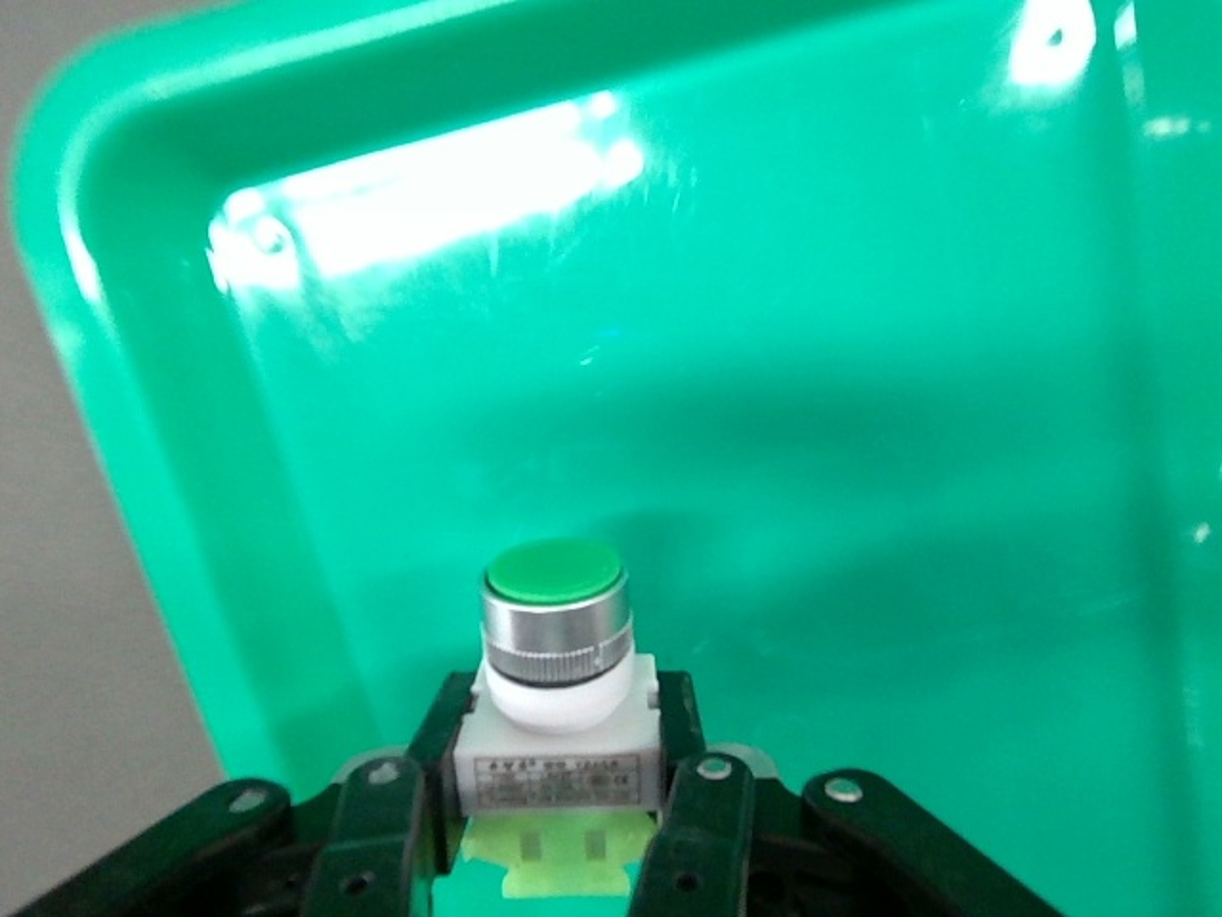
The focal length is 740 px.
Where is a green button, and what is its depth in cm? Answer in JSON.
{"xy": [558, 572], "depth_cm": 13.3}
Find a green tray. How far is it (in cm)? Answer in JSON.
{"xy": [816, 304], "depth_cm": 17.7}
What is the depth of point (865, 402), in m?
0.181
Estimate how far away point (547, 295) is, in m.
0.177
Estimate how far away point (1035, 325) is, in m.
0.177
